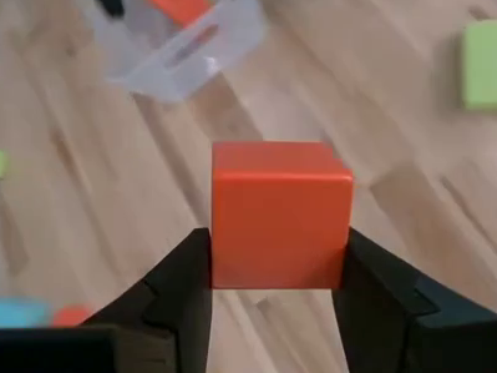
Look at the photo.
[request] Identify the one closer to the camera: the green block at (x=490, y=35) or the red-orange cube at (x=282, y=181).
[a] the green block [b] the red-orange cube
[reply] b
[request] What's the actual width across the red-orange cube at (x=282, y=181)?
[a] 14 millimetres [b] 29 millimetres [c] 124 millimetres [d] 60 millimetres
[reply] b
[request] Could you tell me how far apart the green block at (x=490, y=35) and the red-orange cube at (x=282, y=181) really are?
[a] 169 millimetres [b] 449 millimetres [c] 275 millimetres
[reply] c
